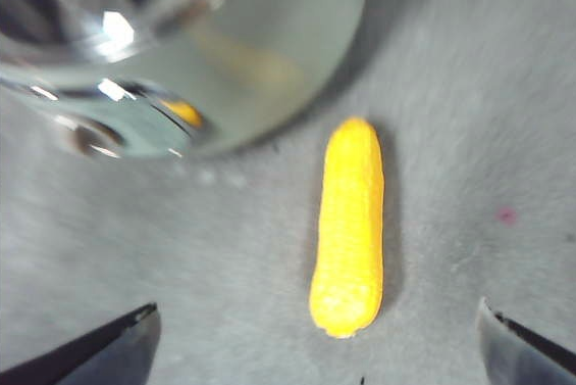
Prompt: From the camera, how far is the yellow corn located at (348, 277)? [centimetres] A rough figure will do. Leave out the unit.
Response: 26

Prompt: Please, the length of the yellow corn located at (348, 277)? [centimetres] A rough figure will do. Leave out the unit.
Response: 14

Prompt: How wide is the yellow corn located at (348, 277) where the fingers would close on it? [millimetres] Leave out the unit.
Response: 37

